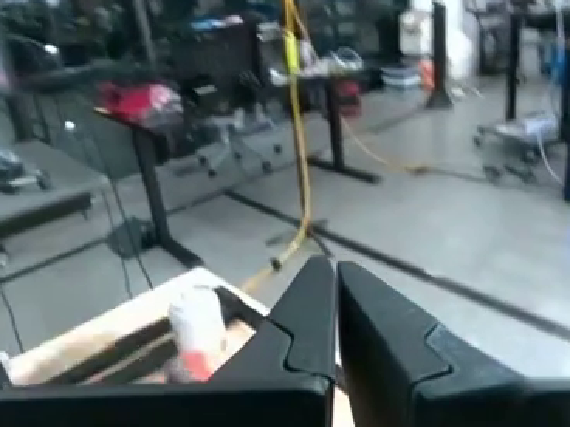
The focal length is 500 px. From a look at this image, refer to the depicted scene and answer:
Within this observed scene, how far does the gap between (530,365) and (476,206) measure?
131.1cm

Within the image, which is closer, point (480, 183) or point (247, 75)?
point (247, 75)

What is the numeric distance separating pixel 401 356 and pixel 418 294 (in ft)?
7.36

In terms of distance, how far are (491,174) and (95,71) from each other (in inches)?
111.06

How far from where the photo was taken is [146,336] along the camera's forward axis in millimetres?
754

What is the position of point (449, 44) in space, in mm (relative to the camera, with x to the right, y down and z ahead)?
(1729, -1777, 5120)

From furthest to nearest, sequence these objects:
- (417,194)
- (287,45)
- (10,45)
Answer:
(417,194) > (287,45) > (10,45)

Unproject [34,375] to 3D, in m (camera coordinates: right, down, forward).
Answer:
(-0.352, 0.227, 0.722)

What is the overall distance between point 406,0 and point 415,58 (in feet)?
2.03

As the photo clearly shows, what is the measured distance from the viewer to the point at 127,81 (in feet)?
8.88

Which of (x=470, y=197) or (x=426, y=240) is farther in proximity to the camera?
(x=470, y=197)

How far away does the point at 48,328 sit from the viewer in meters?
2.28

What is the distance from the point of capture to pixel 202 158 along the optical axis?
3.95 metres

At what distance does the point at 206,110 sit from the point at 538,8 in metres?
2.37

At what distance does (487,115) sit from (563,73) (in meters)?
1.37

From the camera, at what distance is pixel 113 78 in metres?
2.77

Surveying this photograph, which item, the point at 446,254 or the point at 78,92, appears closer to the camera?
the point at 446,254

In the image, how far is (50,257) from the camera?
9.587 ft

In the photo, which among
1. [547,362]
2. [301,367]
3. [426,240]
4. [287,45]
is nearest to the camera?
[301,367]

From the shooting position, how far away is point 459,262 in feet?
7.90

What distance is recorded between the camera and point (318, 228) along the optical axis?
114.46 inches

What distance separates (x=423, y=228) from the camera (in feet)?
9.03

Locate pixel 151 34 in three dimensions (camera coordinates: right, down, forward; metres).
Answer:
(-0.981, -1.315, 3.642)
